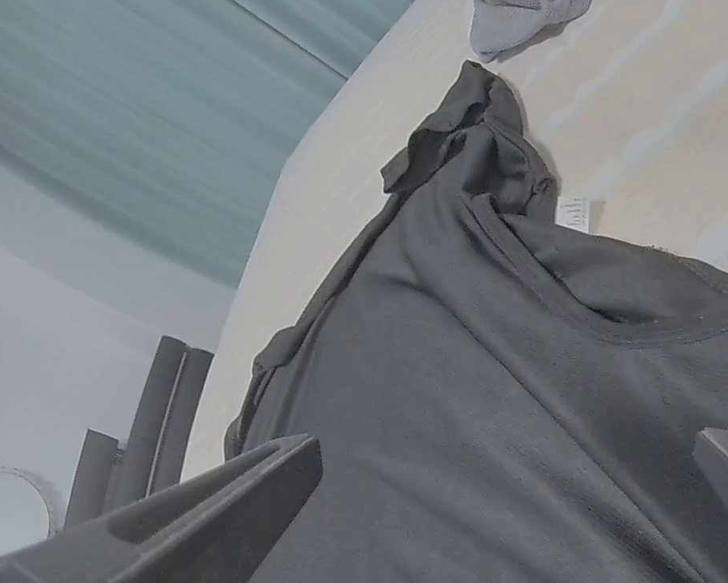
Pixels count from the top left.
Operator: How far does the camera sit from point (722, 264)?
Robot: 0.12 m.
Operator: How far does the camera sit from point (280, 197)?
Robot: 1.29 m.
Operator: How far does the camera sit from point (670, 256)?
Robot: 0.14 m.
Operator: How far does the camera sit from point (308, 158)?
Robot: 1.18 m.
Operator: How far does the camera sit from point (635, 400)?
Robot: 0.14 m.
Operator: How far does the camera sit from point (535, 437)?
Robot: 0.17 m.
